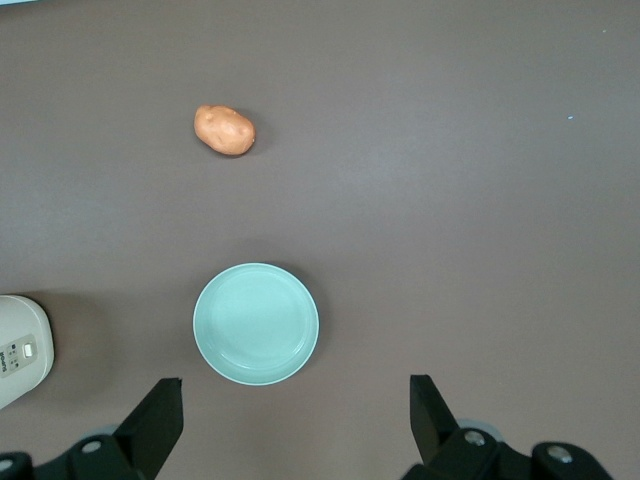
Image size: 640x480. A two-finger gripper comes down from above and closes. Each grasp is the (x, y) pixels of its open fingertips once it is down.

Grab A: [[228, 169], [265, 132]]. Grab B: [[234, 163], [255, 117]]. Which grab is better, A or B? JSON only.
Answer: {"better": "B", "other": "slips"}

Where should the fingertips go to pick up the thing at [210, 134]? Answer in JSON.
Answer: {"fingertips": [[212, 155], [238, 106]]}

